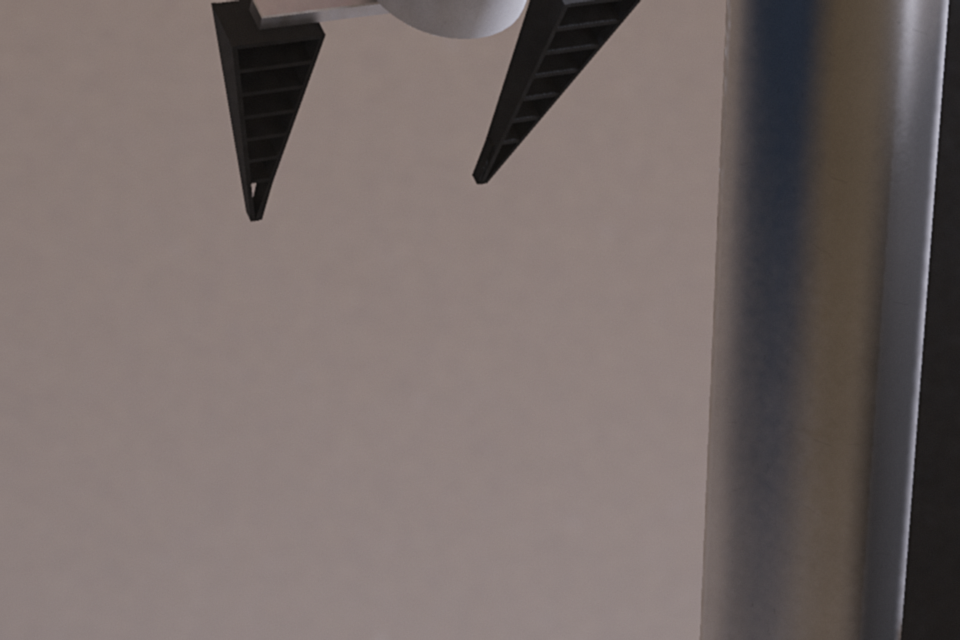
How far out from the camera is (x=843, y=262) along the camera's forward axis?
0.517 meters

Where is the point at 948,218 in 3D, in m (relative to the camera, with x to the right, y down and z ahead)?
(0.132, -0.029, 0.661)

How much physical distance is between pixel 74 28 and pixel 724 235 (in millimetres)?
4034

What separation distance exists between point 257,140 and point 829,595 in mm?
322

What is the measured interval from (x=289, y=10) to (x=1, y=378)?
8.472 ft

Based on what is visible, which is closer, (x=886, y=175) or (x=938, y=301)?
(x=886, y=175)

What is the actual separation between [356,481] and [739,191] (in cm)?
255.4

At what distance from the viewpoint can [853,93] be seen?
1.652ft

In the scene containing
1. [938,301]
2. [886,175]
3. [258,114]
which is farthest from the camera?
[258,114]

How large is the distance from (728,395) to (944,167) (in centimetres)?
14.9

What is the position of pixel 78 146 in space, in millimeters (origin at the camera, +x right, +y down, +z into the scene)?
(-679, -294, 3959)

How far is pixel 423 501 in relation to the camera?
302.4cm

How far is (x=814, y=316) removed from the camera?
522 millimetres

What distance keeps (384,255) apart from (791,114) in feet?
10.350

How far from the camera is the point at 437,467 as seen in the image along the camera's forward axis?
3.100 meters

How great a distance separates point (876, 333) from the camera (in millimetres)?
525

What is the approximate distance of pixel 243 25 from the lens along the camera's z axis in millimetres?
740

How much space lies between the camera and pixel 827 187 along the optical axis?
512 mm

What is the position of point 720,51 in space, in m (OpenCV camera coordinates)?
(0.466, -0.520, 4.532)

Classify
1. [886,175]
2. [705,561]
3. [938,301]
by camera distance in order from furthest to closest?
[938,301]
[705,561]
[886,175]

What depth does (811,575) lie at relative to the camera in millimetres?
544

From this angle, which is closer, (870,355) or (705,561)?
(870,355)
